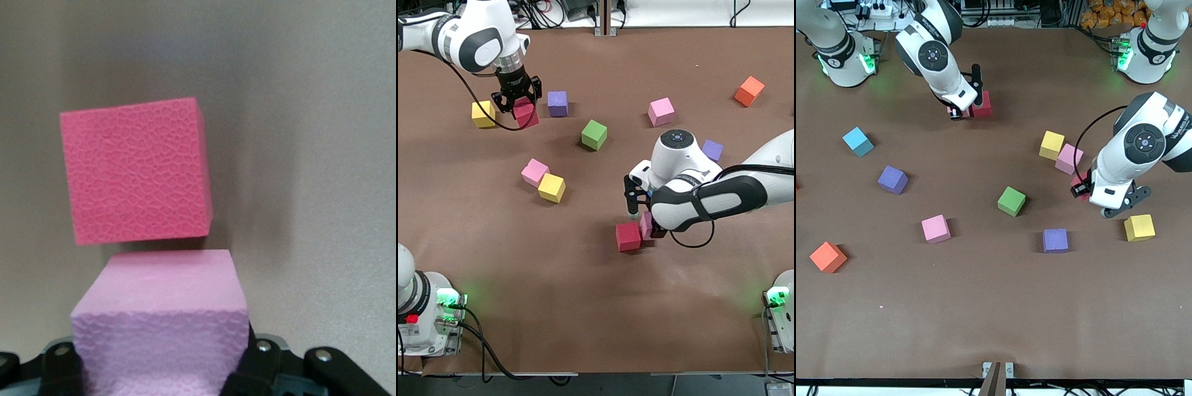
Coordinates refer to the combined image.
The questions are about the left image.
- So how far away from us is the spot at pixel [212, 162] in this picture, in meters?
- 0.195m
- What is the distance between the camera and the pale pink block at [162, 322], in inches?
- 4.3in
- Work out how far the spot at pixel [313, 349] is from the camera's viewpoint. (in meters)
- 0.111m
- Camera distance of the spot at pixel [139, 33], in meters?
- 0.204m
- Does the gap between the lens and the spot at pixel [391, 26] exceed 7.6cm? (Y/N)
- Y
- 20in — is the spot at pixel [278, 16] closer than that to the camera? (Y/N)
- Y
